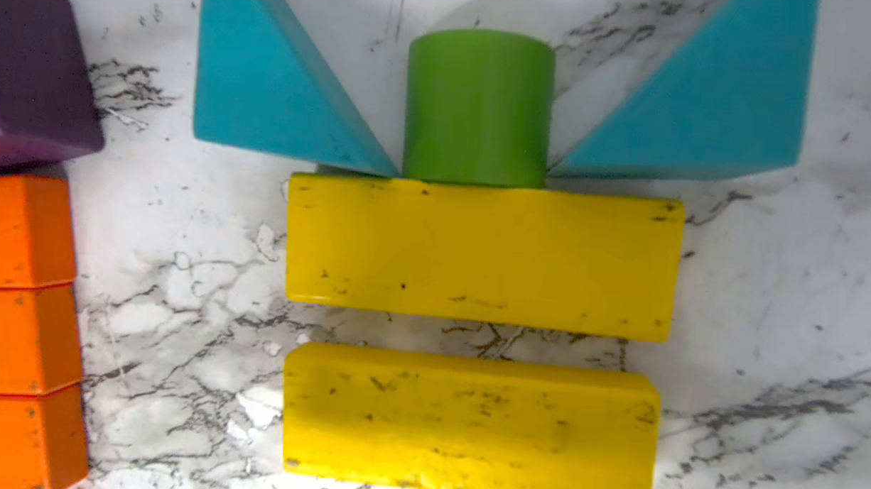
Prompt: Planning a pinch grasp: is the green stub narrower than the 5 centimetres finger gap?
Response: Yes

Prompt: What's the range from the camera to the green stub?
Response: 10.4 centimetres

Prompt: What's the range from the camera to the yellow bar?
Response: 10.9 centimetres

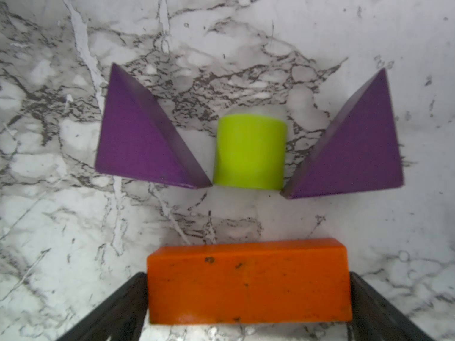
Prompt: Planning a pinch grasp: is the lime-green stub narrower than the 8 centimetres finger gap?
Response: Yes

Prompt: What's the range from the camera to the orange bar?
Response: 8.6 centimetres

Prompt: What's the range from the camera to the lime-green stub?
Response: 8.7 centimetres

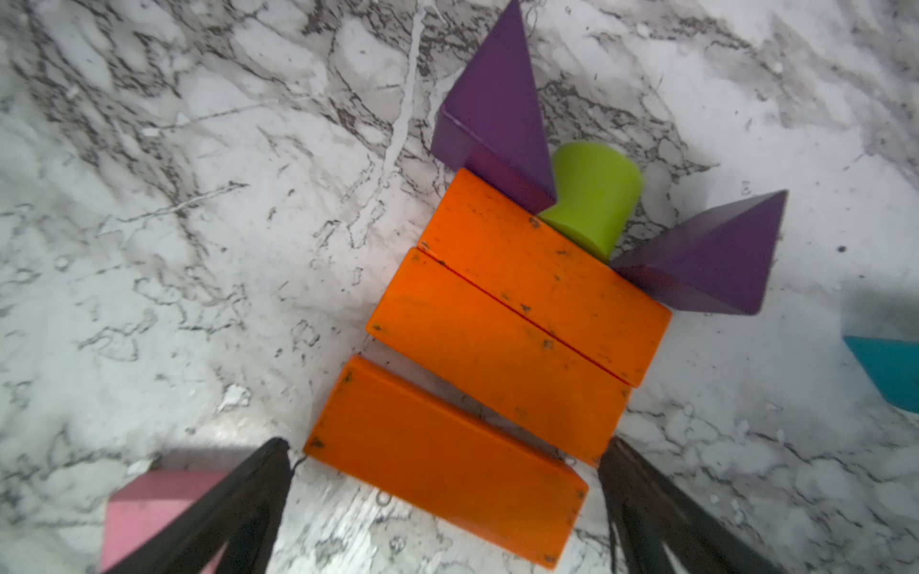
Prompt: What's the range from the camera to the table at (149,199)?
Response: 10.4 centimetres

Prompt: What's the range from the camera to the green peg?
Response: 10.9 centimetres

